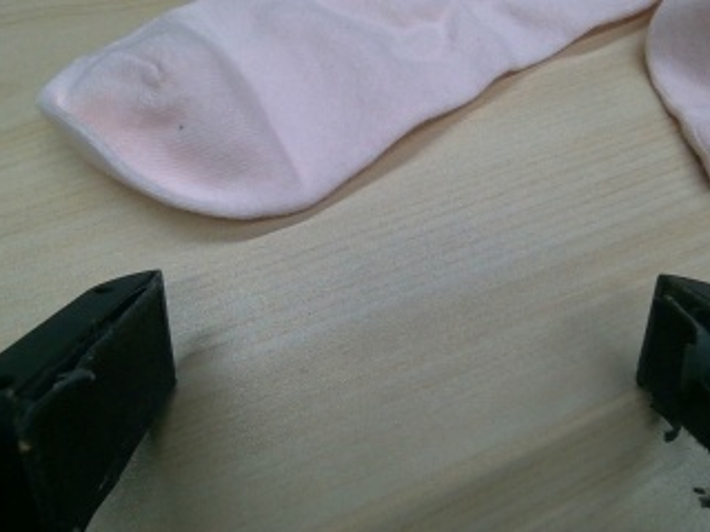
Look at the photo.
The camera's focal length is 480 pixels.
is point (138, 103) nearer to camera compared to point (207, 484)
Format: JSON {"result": false}
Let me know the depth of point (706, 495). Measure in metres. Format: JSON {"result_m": 0.087}
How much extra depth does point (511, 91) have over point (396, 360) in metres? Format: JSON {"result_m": 0.033}
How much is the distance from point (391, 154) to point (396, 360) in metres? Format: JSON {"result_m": 0.054}
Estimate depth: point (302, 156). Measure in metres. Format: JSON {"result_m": 0.114}
